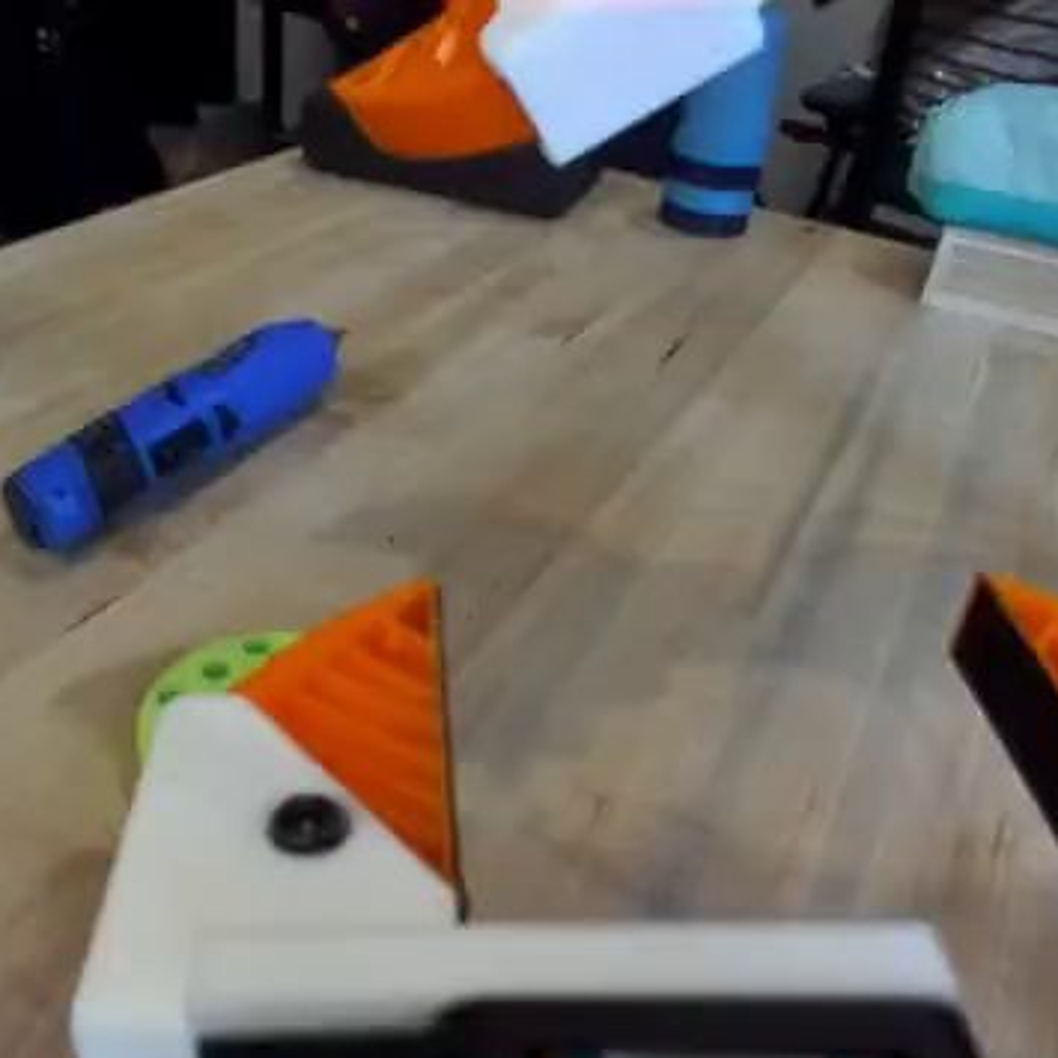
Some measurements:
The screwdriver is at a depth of 19in.
